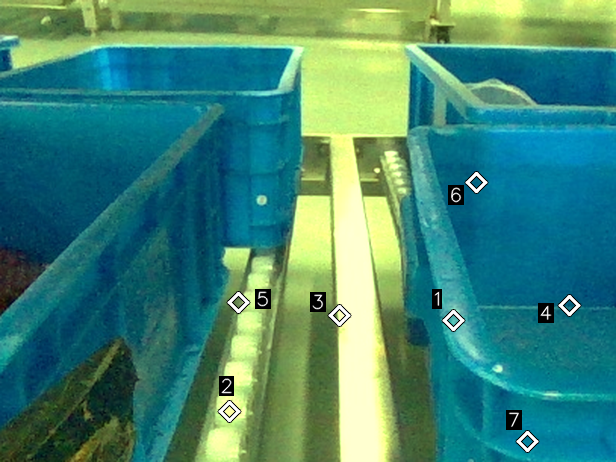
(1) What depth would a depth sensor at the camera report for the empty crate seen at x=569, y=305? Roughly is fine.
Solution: 52 cm
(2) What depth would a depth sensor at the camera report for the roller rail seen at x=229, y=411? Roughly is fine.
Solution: 43 cm
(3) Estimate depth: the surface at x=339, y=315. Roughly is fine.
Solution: 52 cm
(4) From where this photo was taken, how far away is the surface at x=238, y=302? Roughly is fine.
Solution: 58 cm
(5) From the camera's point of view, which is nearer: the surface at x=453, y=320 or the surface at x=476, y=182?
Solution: The surface at x=453, y=320
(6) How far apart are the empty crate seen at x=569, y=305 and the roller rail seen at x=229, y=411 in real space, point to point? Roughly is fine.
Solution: 30 cm
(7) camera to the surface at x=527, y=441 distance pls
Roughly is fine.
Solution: 19 cm
